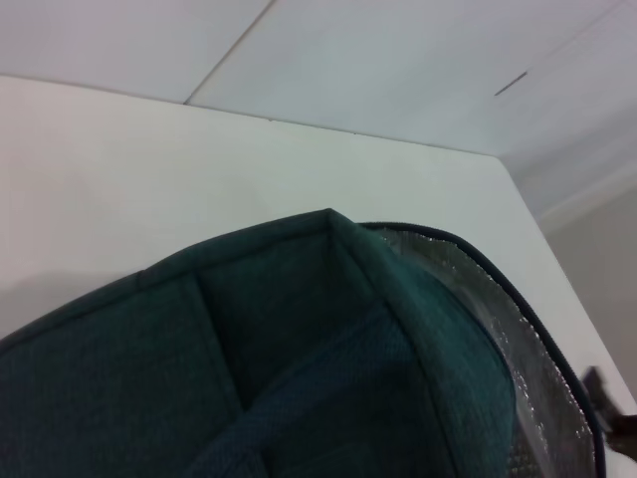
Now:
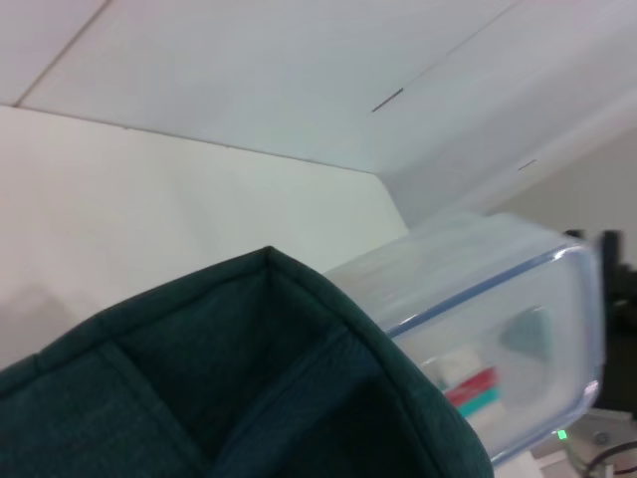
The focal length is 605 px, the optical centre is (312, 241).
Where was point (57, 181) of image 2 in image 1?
[218, 166]
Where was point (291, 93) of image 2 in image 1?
[415, 82]
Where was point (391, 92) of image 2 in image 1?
[514, 76]
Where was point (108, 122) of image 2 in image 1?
[256, 115]
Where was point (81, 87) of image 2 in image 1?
[237, 85]
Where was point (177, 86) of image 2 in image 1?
[315, 81]
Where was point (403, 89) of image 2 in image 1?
[526, 73]
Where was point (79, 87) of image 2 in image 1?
[235, 85]
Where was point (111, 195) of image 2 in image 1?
[260, 178]
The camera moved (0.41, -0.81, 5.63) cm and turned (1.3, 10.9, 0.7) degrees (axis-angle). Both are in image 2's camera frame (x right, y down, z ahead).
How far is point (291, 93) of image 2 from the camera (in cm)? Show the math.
In image 1: (415, 82)
Lens distortion: small
Without the rotation = (415, 82) rotated by (-1.3, -10.9, -0.7) degrees = (297, 98)
Parallax in x = 297 - 291 = 6 px, too small to triangulate
Depth: about 57.3 cm
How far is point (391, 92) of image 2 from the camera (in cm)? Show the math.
In image 1: (514, 76)
Lens distortion: small
Without the rotation = (514, 76) rotated by (-1.3, -10.9, -0.7) degrees = (390, 96)
Parallax in y = 96 - 92 = 4 px, too small to triangulate
Depth: about 66.9 cm
